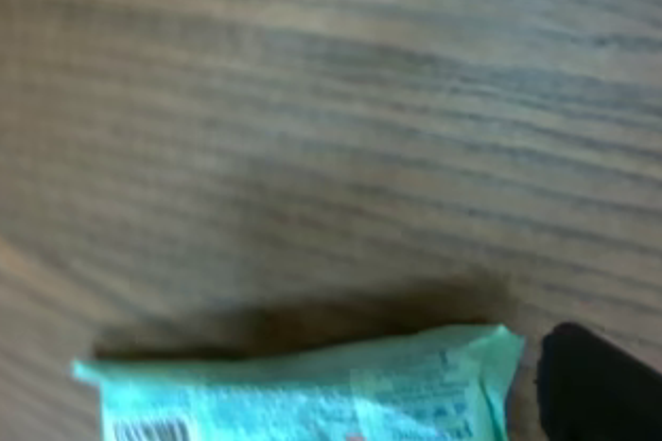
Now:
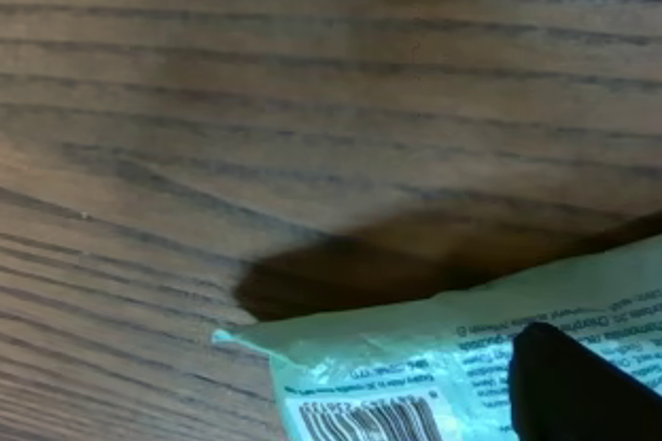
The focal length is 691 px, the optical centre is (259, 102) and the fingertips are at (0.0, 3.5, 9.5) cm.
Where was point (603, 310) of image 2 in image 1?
[289, 381]
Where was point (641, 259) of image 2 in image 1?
[316, 358]
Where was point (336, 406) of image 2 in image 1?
[135, 422]
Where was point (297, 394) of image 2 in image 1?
[114, 413]
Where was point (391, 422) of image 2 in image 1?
[164, 436]
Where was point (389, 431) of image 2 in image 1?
out of view
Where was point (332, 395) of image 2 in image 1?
[134, 415]
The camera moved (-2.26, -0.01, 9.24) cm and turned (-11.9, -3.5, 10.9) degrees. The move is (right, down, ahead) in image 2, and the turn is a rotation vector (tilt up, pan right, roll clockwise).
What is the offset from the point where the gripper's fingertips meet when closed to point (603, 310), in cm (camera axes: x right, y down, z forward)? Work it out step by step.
Same point in image 1: (289, 381)
Lens distortion: small
Corrected for the turn = (289, 381) rotated by (11.9, 3.5, -10.9) degrees = (365, 213)
Disparity in x = 365 − 603 = -238 px
Pixels from centre = 365 − 259 = 106 px
Depth = (focal length × move right − pixels from centre × move ahead) ÷ disparity = (691 × (-2.26) − 106 × 9.24) ÷ (-238) = (-1561.66 − 979.44) ÷ (-238) = -2541.1 ÷ (-238) = 10.7 cm
Right of the camera = (x − centre x) × depth ÷ focal length = (603 − 259) × 10.7 ÷ 691 = 5.3 cm
Down from the camera = (y − centre y) × depth ÷ focal length = (310 − 102) × 10.7 ÷ 691 = 3.2 cm
From the fingertips = (right, down, depth) − fingertips = (5.3, 3.2, 10.7) − (0.0, 3.5, 9.5) = (5.3, -0.3, 1.2) cm
Between the fingers? no
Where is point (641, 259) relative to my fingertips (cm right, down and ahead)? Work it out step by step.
Same point in image 1: (316, 358)
Lens distortion: small
Corrected for the turn = (316, 358) rotated by (11.9, 3.5, -10.9) degrees = (387, 188)
Disparity in x = 387 − 641 = -254 px
Pixels from centre = 387 − 259 = 128 px
Depth = (focal length × move right − pixels from centre × move ahead) ÷ disparity = (691 × (-2.26) − 128 × 9.24) ÷ (-254) = (-1561.66 − 1182.72) ÷ (-254) = -2744.38 ÷ (-254) = 10.8 cm
Right of the camera = (x − centre x) × depth ÷ focal length = (641 − 259) × 10.8 ÷ 691 = 6.0 cm
Down from the camera = (y − centre y) × depth ÷ focal length = (259 − 102) × 10.8 ÷ 691 = 2.5 cm
From the fingertips = (right, down, depth) − fingertips = (6.0, 2.5, 10.8) − (0.0, 3.5, 9.5) = (6.0, -1.0, 1.3) cm
Between the fingers? no
